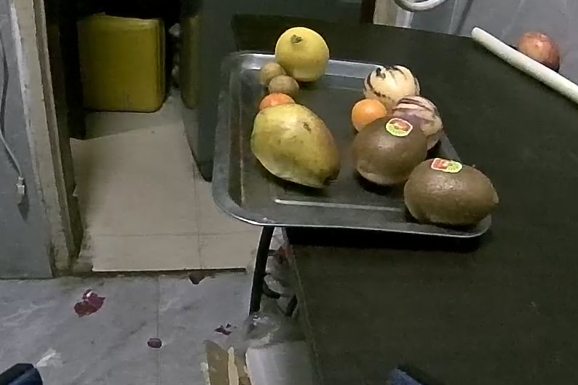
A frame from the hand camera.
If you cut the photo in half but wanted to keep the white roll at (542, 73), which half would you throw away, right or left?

left

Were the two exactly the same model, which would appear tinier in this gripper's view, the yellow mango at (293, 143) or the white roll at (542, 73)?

the white roll

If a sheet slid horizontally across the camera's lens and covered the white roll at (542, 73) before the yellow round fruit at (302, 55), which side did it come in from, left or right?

right

